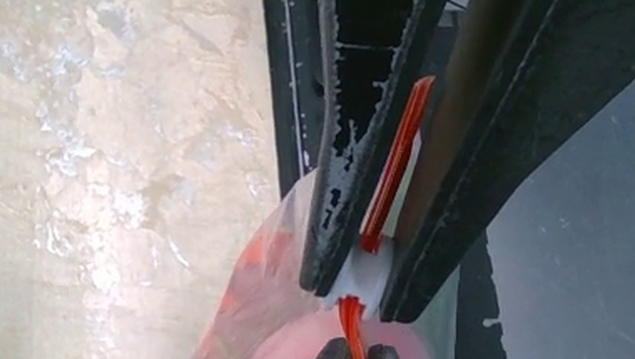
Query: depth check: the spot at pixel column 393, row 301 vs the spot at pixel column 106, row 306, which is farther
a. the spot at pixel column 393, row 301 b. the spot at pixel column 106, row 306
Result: b
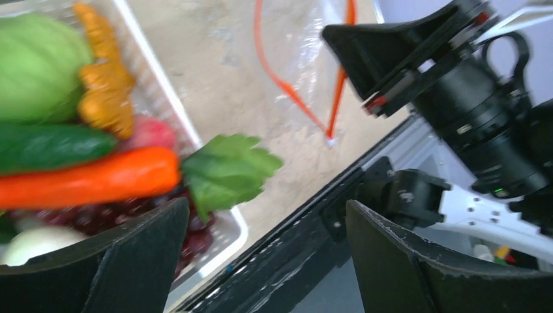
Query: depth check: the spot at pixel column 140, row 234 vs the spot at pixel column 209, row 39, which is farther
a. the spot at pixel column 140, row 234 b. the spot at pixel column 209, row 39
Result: b
